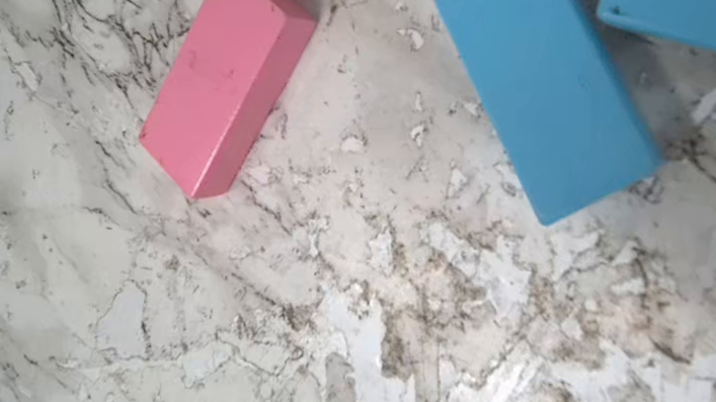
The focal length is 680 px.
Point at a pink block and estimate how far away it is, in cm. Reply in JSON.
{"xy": [231, 77], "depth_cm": 19.3}
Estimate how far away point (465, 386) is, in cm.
17.8
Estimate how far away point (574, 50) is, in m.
0.148
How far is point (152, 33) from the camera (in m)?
0.227
